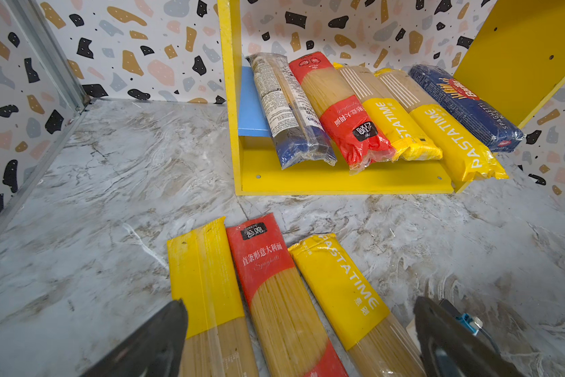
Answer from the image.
Prompt: Do I correct left or right to get aligned with the red pack at [262, 252]?
Response: Left.

Prompt: Lateral offset direction of the yellow pack at [206, 270] relative to the TCP: left or right?
Response: Left.

Prompt: Determine the axial distance between the fingertips and the yellow pack at [206, 270]. Report lengths in mm.
Response: 170mm.

Prompt: What's the straight-line gap from fingertip to the PASTATIME pack at [336, 287] in mm?
Response: 251mm.

Prompt: Going 300mm along the direction the fingers point: short of the red pack at [262, 252] still? True or false?
Response: False.

